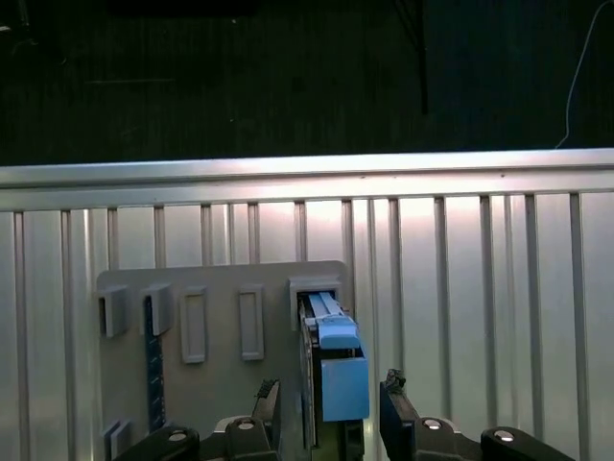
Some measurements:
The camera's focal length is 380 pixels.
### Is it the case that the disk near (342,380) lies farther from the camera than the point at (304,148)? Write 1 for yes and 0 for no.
0

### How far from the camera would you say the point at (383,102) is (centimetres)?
The point at (383,102) sits about 113.8 cm away.

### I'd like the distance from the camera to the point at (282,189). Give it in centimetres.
32.1 cm from the camera.

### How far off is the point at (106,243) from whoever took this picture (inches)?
The point at (106,243) sits about 12.4 in away.

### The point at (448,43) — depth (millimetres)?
The point at (448,43) sits about 1153 mm away.

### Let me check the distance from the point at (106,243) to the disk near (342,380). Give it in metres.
Straight line: 0.245 m.

